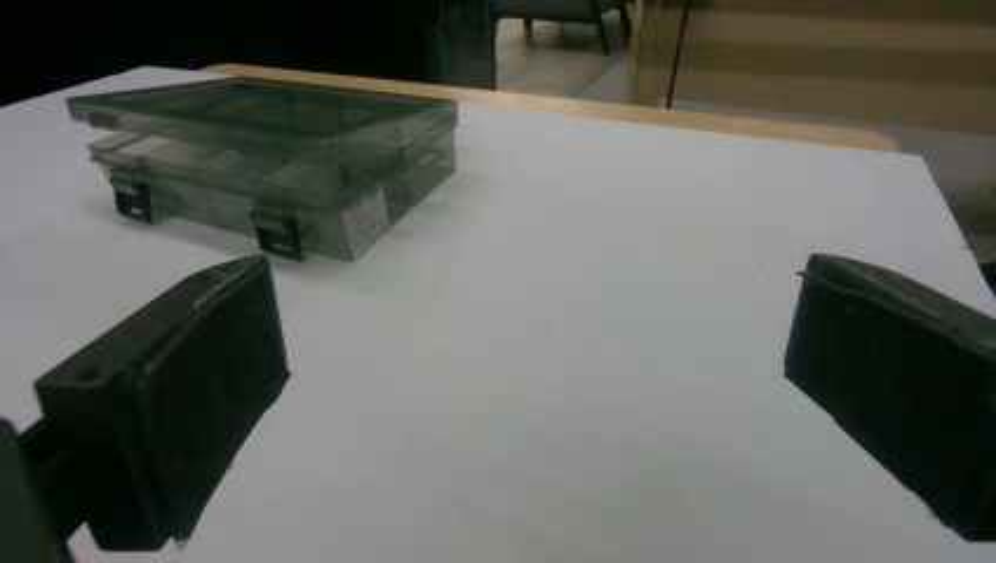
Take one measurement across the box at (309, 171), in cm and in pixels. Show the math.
True size ≈ 21.2 cm
Edge pixels: (89, 147), (433, 186)
Apparent size = √((433 - 89)² + (186 - 147)²) = 346 px
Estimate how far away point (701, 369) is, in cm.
20.4
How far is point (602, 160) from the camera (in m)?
0.369
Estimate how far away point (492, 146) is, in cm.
39.9
